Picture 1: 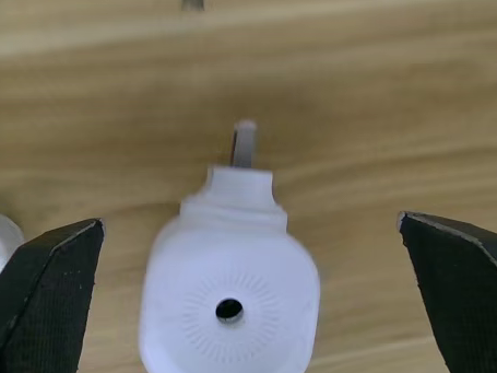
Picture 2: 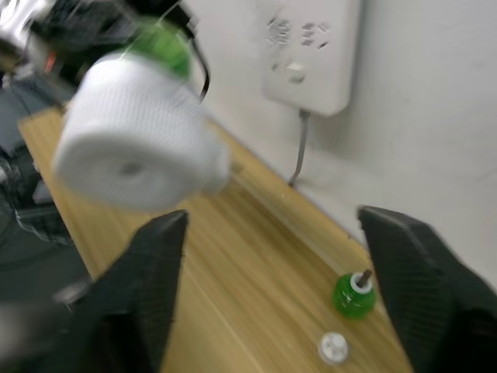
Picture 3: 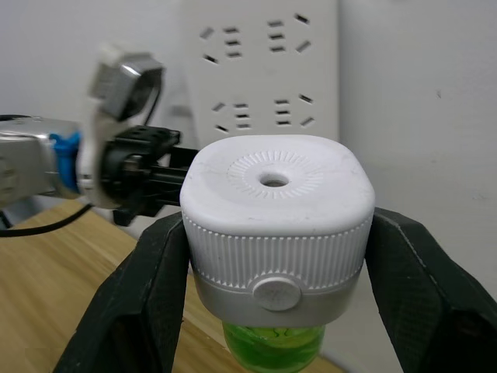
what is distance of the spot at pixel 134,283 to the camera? approximately 2.5in
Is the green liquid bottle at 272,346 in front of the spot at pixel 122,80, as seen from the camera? yes
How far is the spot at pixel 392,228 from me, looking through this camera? approximately 3.2in
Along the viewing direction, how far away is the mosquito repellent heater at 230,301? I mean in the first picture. approximately 4.8in
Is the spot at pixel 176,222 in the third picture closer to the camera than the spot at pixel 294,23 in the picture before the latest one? yes
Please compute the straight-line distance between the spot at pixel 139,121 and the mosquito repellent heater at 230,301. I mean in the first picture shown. approximately 3.2in
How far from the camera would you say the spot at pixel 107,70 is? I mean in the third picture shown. approximately 6.7in
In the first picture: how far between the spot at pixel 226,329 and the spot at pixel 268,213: approximately 1.3in
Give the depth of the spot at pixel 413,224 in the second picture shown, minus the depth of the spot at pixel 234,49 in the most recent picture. -3.1in
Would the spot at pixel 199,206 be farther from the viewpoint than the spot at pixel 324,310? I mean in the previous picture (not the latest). yes
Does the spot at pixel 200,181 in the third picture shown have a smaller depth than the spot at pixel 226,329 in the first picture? yes
